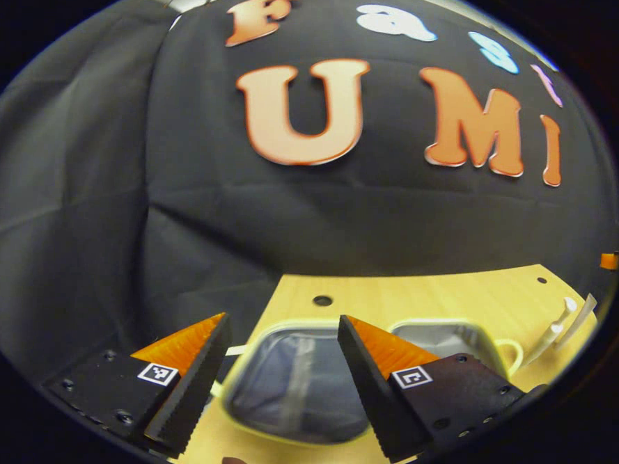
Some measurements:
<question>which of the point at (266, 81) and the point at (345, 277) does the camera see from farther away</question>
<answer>The point at (345, 277) is the more distant one.</answer>
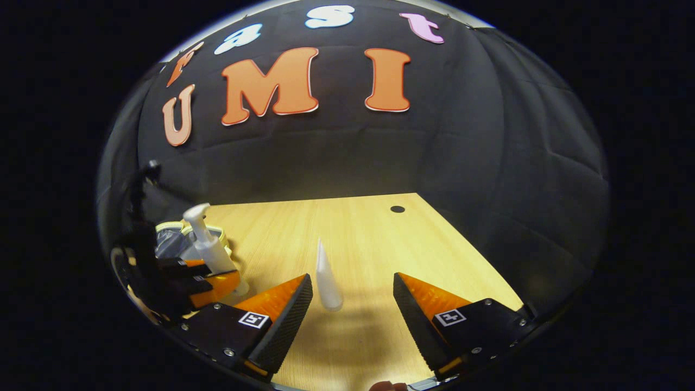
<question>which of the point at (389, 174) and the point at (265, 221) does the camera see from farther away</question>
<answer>The point at (389, 174) is the more distant one.</answer>
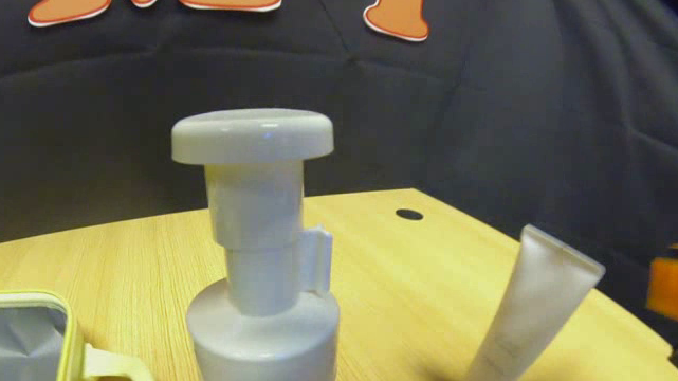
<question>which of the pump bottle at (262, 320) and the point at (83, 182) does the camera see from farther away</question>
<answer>The point at (83, 182) is the more distant one.</answer>
